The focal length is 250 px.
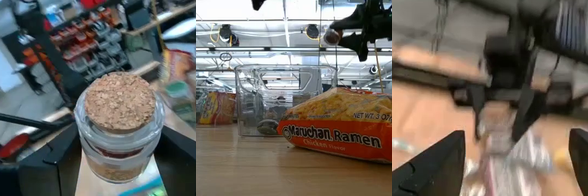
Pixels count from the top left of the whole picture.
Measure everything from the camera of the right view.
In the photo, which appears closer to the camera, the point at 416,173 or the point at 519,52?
the point at 416,173

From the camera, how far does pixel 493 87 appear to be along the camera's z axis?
36.4cm

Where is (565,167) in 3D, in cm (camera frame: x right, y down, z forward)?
(17.9, 16.4, 59.4)

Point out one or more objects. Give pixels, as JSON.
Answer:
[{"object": "jar", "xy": [494, 117]}]

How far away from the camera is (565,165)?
0.59 metres

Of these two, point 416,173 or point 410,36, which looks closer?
point 416,173

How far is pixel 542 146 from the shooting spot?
22.39 inches

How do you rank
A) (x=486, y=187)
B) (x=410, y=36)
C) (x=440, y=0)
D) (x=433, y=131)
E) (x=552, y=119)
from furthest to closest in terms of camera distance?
(x=410, y=36) > (x=440, y=0) > (x=552, y=119) > (x=433, y=131) > (x=486, y=187)

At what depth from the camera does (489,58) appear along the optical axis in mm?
352

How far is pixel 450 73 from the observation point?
2.439 feet

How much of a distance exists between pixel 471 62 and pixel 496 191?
0.46 metres

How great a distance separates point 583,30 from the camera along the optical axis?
3.416ft

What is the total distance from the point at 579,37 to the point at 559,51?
14.2cm

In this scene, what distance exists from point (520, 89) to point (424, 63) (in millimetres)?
485

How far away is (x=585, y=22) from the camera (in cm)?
113.0

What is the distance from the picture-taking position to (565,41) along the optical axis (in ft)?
2.96

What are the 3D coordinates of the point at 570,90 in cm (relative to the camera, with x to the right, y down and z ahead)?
(11.2, -1.0, 34.5)

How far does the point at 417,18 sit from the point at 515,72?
258.6cm
